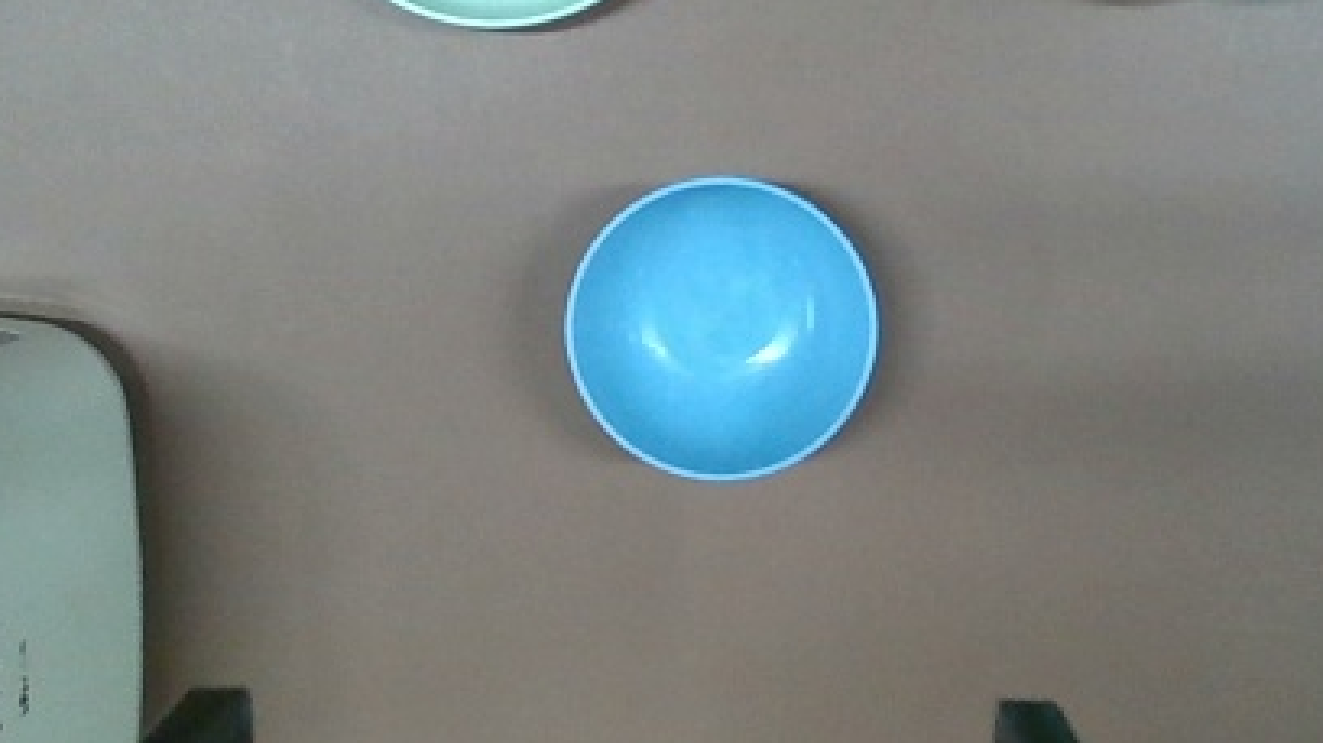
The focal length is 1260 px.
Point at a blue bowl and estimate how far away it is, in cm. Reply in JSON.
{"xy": [718, 319], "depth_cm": 59.8}
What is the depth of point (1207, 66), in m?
0.575
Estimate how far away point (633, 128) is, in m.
0.591
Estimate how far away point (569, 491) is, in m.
0.620
